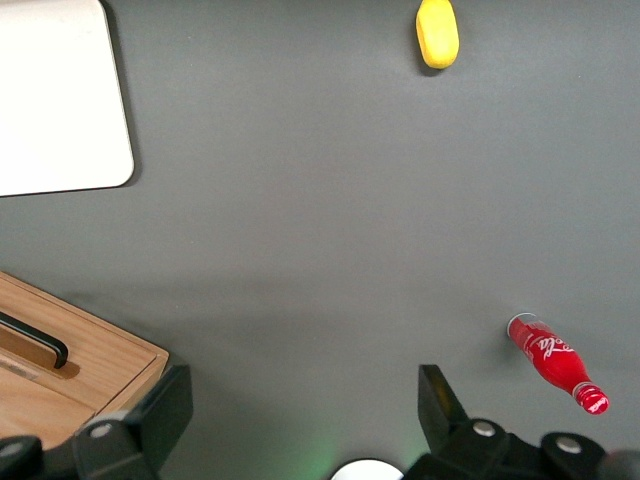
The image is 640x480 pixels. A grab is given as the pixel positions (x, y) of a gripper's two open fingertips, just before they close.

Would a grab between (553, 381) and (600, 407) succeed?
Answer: Yes

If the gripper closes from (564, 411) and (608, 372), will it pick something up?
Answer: Yes

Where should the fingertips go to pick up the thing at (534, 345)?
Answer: [[554, 391], [606, 379]]

